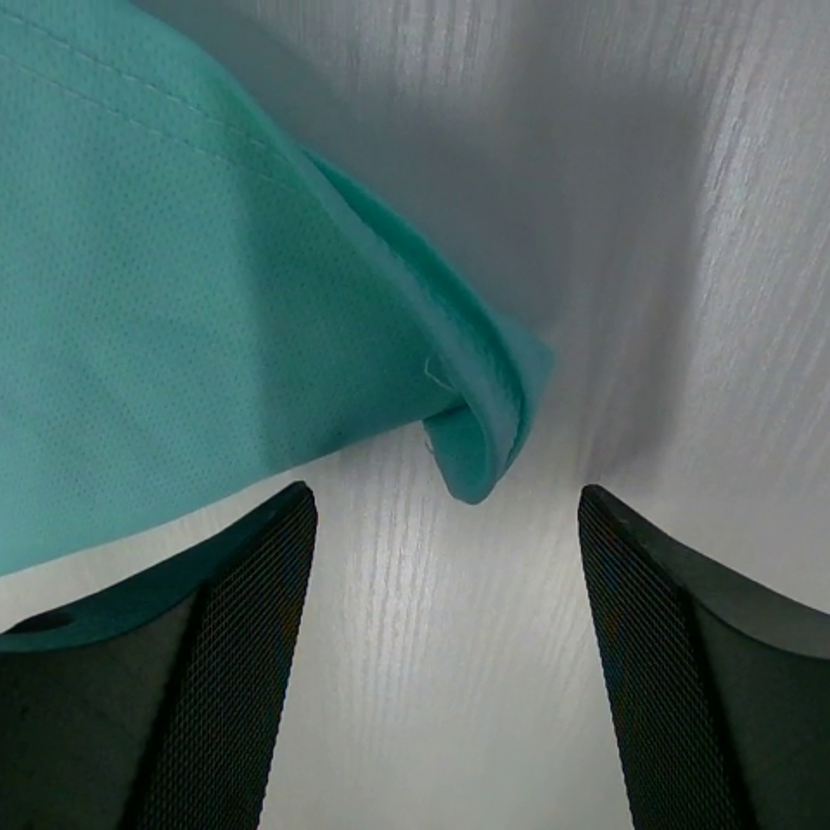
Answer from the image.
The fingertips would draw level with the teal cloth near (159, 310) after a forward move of 1.4 cm.
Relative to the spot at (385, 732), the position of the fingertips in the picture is higher.
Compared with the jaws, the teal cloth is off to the left.
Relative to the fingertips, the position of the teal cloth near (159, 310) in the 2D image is higher.
